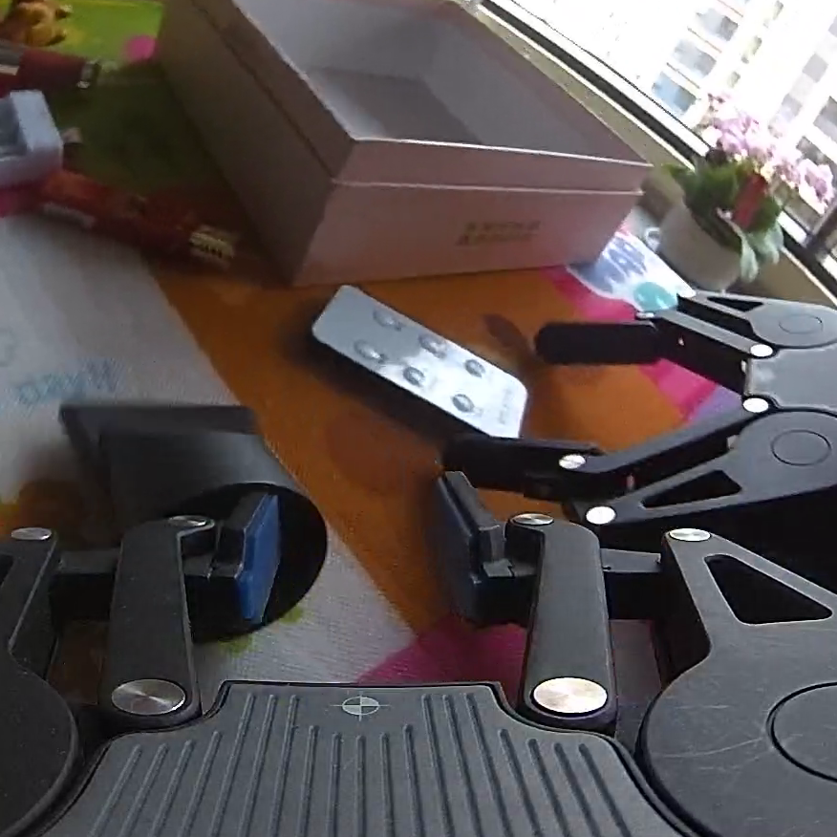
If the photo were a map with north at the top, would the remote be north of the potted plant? No.
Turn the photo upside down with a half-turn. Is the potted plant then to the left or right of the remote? Left.
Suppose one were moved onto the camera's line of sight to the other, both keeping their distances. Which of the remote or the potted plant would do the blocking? The remote.
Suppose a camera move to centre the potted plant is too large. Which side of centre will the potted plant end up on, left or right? Left.
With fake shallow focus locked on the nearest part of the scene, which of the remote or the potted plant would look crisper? The remote.
